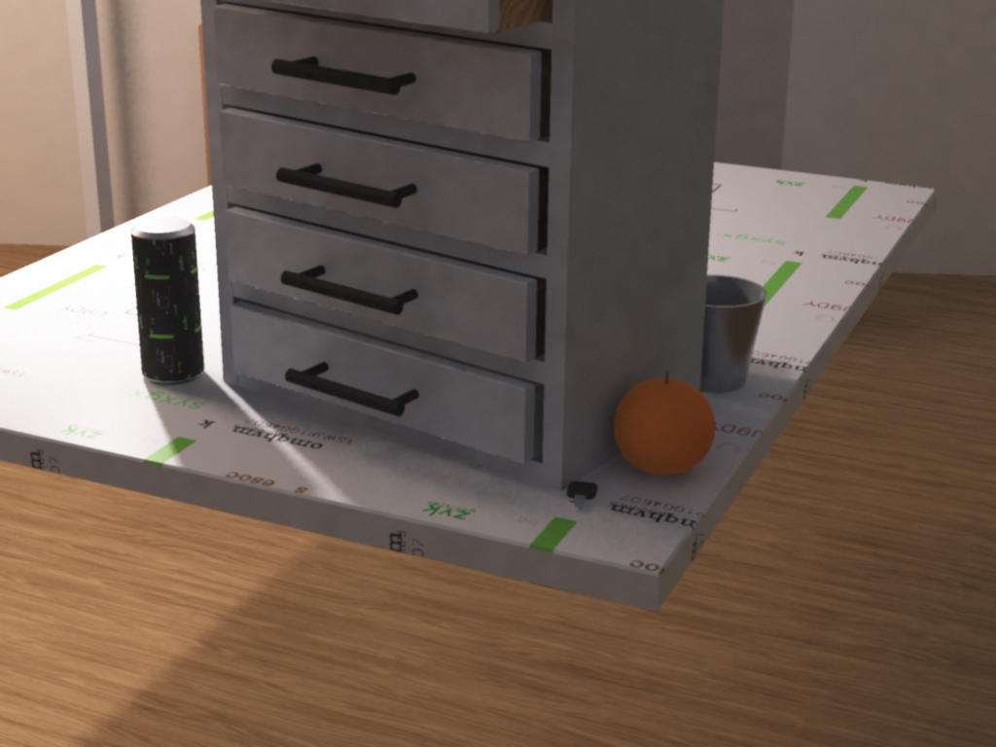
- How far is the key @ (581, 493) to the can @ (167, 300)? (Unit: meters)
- Measured point to point, the key @ (581, 493) and the can @ (167, 300) are 0.39 m apart.
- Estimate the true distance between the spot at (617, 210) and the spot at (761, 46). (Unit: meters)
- Between the spot at (617, 210) and the spot at (761, 46), the distance is 2.45 m.
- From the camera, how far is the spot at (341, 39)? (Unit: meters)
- The range from the camera to the spot at (341, 39) is 1.16 m.
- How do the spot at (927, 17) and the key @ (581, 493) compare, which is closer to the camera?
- Comparing the spot at (927, 17) and the key @ (581, 493), the smaller distance from the camera belongs to the key @ (581, 493).
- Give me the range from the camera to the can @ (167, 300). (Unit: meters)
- The estimated depth of the can @ (167, 300) from the camera is 1.32 m.
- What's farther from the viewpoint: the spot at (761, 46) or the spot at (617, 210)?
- Between the spot at (761, 46) and the spot at (617, 210), the greater distance from the camera belongs to the spot at (761, 46).
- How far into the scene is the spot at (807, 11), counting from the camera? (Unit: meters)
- The camera sees the spot at (807, 11) at a depth of 3.45 m.
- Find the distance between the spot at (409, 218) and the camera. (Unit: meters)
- The spot at (409, 218) lies at roughly 1.17 m from the camera.
